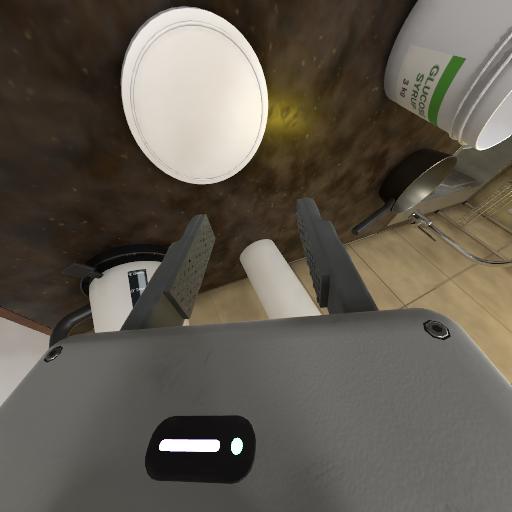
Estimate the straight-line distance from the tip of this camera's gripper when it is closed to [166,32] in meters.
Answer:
0.189

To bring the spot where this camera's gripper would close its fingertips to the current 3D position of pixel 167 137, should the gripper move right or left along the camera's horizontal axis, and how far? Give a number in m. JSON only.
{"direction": "left", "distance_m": 0.106}

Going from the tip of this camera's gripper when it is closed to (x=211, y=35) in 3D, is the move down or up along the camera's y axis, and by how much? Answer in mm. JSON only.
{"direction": "up", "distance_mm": 182}

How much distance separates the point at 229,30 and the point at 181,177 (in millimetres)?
162

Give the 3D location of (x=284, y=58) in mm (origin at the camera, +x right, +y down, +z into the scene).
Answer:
(35, -240, 233)

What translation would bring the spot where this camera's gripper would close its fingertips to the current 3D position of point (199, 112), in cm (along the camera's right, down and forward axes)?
(-6.5, -14.0, 8.4)

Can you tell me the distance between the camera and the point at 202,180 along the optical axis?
0.294m

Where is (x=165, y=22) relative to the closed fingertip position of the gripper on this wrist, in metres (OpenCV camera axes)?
(-0.077, -0.174, 0.024)

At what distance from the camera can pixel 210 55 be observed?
7.66 inches

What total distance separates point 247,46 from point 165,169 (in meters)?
0.164

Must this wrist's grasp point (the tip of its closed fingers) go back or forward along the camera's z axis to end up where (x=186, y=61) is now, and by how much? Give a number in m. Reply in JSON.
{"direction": "forward", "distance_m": 0.047}

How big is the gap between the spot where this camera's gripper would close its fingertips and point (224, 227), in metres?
0.280

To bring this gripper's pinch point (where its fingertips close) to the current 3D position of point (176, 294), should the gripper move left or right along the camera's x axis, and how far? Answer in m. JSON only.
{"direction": "left", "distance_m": 0.034}

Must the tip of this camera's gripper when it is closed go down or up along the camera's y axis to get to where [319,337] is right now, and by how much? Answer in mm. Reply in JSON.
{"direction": "down", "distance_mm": 48}

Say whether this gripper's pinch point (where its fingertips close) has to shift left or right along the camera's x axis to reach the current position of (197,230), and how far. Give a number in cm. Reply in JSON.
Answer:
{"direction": "left", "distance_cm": 3.4}

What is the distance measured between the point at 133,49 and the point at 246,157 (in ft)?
0.527

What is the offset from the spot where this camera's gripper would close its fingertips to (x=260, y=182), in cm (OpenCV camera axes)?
(1.1, -10.9, 21.9)

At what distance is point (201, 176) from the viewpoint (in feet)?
0.950

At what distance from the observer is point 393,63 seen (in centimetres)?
28.1

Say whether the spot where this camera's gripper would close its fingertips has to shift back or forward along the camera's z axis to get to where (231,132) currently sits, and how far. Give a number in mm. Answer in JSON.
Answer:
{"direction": "forward", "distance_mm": 117}
